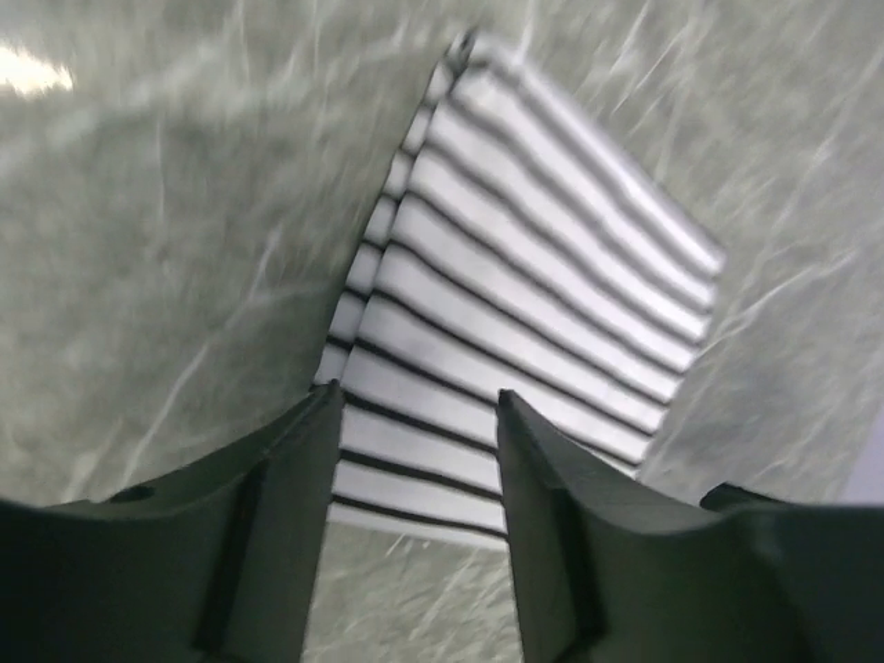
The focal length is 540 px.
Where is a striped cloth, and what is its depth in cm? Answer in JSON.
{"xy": [526, 263], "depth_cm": 22.6}
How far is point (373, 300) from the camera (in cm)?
18.4
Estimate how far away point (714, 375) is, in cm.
37.8
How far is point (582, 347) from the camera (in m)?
0.259
